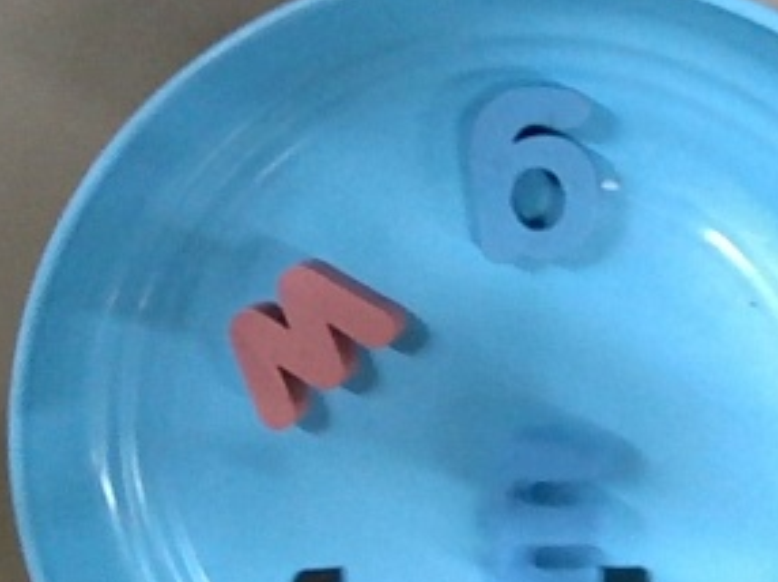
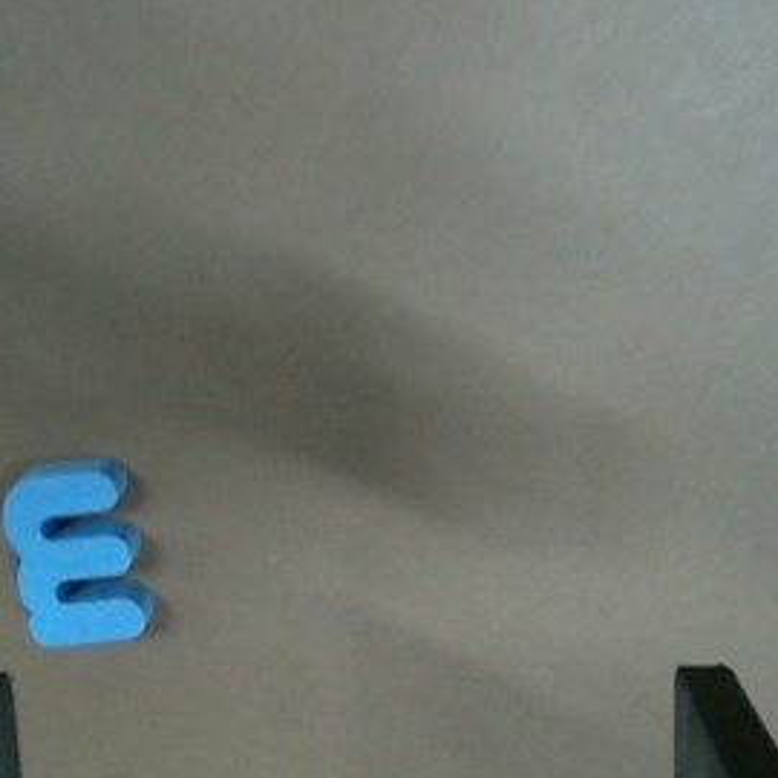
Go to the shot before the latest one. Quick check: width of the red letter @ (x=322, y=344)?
Somewhere near 2.1 cm.

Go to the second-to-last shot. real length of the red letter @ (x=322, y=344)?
3.2 cm.

